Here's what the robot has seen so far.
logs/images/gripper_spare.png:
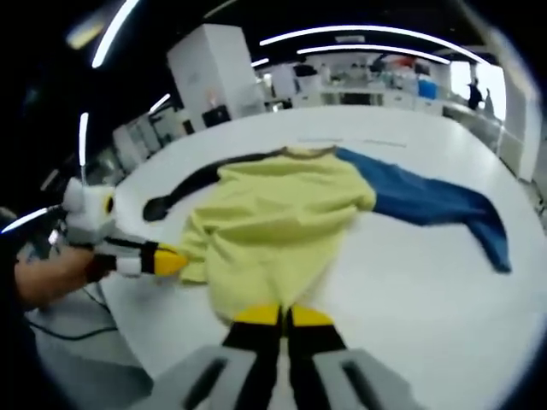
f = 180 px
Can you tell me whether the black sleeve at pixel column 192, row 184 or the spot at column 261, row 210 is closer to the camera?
The spot at column 261, row 210.
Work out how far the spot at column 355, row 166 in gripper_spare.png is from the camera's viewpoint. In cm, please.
29.4 cm.
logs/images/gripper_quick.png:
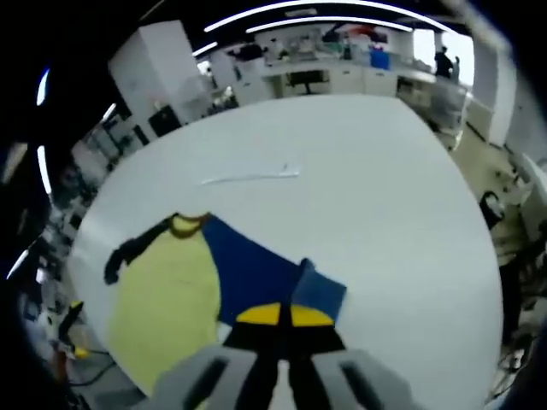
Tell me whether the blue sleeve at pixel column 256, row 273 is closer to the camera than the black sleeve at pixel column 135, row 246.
Yep.
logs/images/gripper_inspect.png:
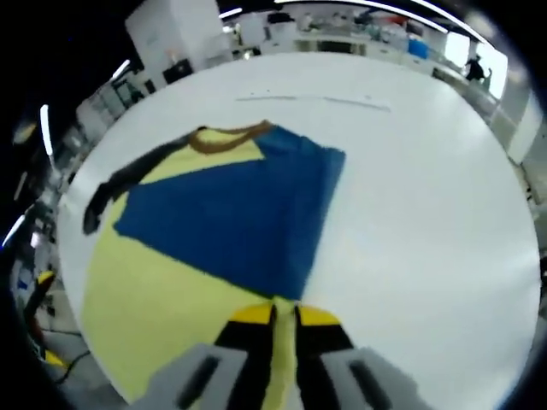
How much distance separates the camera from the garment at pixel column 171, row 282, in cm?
14.5 cm.
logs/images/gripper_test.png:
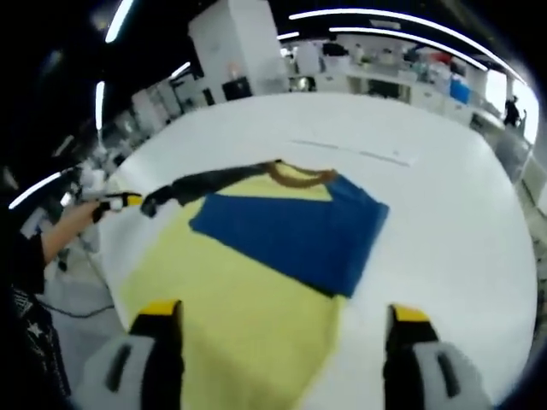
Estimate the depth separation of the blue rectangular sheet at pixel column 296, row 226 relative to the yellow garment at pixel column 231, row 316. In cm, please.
6.1 cm.
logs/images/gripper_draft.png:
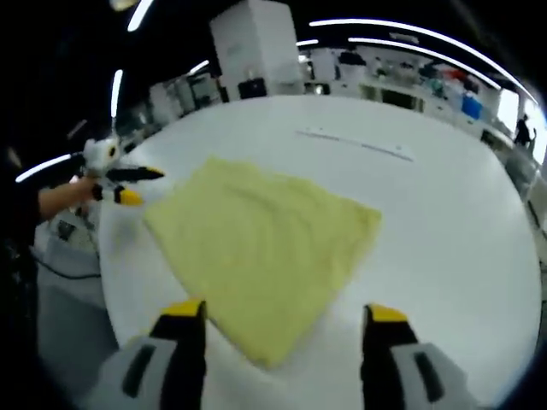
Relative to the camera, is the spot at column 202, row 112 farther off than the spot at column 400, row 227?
Yep.
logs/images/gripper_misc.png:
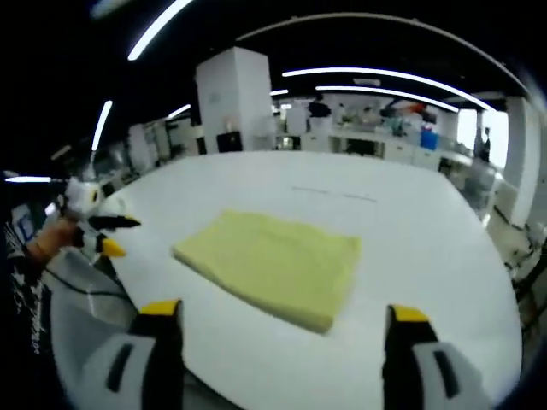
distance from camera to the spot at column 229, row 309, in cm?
24.5 cm.
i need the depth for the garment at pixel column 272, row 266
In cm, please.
31.7 cm.
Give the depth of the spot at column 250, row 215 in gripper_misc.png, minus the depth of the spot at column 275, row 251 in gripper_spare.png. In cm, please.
29.2 cm.
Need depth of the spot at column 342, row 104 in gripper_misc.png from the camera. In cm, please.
552.7 cm.
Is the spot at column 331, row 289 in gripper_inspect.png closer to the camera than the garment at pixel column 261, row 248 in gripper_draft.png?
Yep.
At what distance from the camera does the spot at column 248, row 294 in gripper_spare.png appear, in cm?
14.4 cm.
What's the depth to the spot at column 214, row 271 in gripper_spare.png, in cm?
17.3 cm.
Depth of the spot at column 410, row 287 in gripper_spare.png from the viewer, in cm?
13.3 cm.
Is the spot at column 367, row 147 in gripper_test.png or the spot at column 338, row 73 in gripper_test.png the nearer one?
The spot at column 367, row 147 in gripper_test.png.
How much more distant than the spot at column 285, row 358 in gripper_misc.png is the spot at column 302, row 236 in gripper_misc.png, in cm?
20.3 cm.
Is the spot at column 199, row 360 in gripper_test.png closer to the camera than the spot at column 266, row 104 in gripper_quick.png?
Yep.
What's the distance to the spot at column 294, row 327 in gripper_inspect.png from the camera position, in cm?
10.9 cm.
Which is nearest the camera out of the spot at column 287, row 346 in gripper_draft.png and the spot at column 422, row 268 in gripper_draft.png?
The spot at column 287, row 346 in gripper_draft.png.
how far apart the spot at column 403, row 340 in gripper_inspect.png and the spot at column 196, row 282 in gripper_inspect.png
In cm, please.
18.4 cm.
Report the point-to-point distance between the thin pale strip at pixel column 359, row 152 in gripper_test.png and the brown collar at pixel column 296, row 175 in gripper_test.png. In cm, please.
16.2 cm.
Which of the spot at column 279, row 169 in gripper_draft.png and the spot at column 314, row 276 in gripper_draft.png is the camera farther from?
The spot at column 279, row 169 in gripper_draft.png.
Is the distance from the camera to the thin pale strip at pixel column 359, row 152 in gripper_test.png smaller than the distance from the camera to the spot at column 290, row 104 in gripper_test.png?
Yep.
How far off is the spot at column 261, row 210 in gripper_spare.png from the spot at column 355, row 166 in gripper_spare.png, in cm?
18.9 cm.
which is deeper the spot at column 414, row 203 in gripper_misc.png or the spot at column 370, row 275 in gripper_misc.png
The spot at column 414, row 203 in gripper_misc.png.
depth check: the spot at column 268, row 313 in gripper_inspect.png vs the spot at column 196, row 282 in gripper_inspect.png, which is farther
The spot at column 196, row 282 in gripper_inspect.png.
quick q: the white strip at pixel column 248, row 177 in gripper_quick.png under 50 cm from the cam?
Yep.
